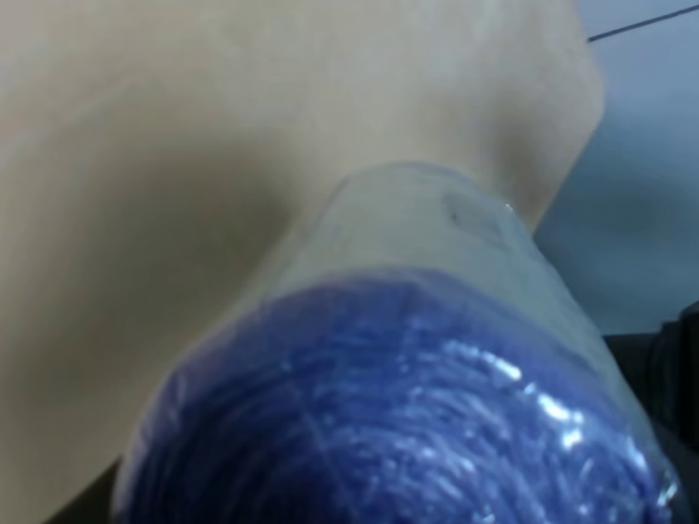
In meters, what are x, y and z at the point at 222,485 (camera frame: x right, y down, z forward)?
(-0.012, 0.021, 0.073)

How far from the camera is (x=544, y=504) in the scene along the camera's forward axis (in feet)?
0.240

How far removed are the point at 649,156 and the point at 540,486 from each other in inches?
23.13

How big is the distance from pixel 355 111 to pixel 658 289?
492 millimetres

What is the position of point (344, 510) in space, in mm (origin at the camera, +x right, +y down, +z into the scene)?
(0, 23, 72)

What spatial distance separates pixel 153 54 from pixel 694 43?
16.19 inches

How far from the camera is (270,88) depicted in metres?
0.290

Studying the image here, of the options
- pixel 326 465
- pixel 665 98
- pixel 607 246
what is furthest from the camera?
pixel 607 246

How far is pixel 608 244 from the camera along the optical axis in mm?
698

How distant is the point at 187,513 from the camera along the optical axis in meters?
0.075

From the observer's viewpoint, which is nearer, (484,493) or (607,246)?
(484,493)

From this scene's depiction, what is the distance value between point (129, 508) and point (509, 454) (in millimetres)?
38

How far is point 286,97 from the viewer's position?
296 millimetres

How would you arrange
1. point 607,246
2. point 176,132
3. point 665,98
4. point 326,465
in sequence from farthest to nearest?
point 607,246 > point 665,98 > point 176,132 > point 326,465

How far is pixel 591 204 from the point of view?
66.9 centimetres

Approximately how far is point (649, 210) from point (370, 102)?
401 mm

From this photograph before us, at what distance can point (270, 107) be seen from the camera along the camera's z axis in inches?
11.42

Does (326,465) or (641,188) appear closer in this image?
(326,465)

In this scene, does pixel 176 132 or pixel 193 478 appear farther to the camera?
pixel 176 132

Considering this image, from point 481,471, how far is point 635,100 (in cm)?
55.8

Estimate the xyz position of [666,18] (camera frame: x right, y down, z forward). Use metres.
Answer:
(0.215, -0.165, 0.521)

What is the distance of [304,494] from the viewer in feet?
0.237

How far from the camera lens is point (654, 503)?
0.074 metres
